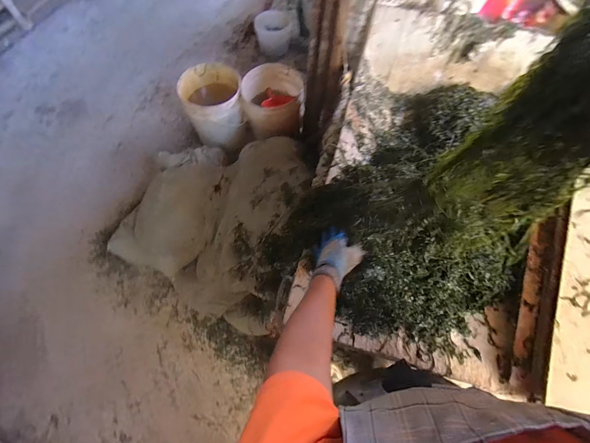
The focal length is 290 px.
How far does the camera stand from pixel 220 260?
3.636 ft

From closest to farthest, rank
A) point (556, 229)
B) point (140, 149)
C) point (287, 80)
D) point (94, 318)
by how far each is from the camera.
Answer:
1. point (556, 229)
2. point (94, 318)
3. point (287, 80)
4. point (140, 149)

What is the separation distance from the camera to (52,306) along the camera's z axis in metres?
1.329

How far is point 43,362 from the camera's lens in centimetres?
118.6

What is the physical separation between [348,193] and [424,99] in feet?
1.422

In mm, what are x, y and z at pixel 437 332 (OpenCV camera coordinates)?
(304, 235, 610)

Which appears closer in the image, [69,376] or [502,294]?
[502,294]

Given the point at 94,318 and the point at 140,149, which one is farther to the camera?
the point at 140,149

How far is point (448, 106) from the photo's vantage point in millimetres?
795

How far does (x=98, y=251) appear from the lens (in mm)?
1410

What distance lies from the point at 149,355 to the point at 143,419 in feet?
0.743

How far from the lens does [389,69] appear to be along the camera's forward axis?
86.9 cm

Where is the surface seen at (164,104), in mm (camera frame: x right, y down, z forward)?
(-871, -779, 1914)

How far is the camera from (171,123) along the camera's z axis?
186.3cm

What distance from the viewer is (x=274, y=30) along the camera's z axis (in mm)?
2020

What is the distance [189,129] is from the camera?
184.0 centimetres

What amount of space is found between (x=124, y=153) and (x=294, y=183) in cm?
116.0

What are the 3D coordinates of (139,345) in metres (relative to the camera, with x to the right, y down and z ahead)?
(-0.663, 0.531, 1.225)

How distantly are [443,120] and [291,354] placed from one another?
2.452ft

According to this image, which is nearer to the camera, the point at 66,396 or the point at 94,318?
the point at 66,396

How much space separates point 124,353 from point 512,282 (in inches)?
55.05

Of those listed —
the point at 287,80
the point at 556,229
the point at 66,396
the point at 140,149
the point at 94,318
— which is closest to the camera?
the point at 556,229

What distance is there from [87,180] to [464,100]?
1810 mm
